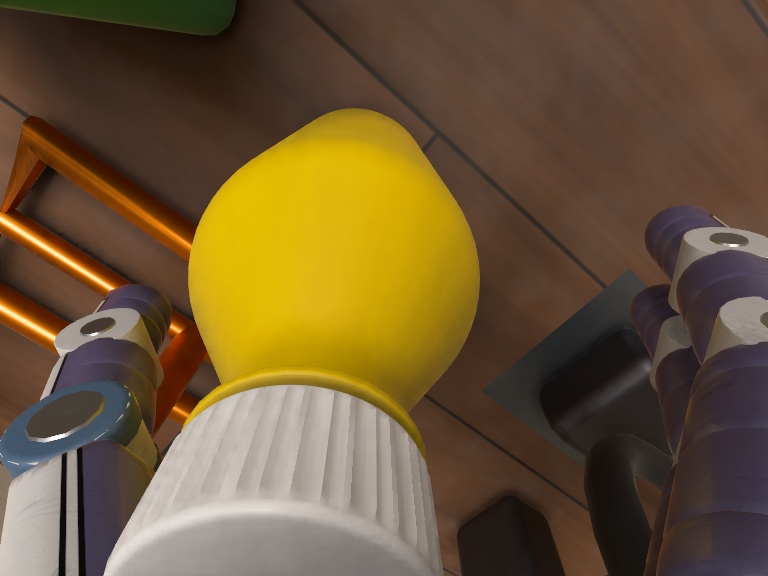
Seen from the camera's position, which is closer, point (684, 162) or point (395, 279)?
point (395, 279)

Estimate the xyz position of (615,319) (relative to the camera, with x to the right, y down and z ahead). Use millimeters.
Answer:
(131, 18, 256)

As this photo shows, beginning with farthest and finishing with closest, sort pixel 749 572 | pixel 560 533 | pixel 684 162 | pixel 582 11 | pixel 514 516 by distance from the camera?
pixel 560 533 → pixel 514 516 → pixel 684 162 → pixel 582 11 → pixel 749 572

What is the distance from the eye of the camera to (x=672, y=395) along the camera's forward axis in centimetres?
9.4

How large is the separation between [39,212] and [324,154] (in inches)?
8.74

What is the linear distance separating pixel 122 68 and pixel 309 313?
0.202 metres

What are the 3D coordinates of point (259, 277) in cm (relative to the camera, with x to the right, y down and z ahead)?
(-2.0, -0.2, 7.4)

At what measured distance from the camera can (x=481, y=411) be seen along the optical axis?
288mm

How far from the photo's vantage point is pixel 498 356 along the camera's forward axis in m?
0.269

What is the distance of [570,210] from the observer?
0.749 ft

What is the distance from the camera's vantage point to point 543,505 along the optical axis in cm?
32.6

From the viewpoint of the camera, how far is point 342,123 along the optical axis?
12.9cm

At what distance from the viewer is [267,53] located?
200mm

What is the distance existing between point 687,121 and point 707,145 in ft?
0.054

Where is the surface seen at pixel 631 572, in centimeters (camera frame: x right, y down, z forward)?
(6.1, 7.0, 11.2)

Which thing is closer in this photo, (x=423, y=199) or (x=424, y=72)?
(x=423, y=199)

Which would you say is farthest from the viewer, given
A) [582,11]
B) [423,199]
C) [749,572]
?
[582,11]

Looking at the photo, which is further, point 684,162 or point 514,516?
point 514,516

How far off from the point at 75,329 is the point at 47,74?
16.6cm

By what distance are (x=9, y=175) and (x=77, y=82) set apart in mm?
64

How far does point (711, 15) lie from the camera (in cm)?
19.0

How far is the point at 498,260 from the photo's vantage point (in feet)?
0.792

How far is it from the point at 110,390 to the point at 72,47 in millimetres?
193
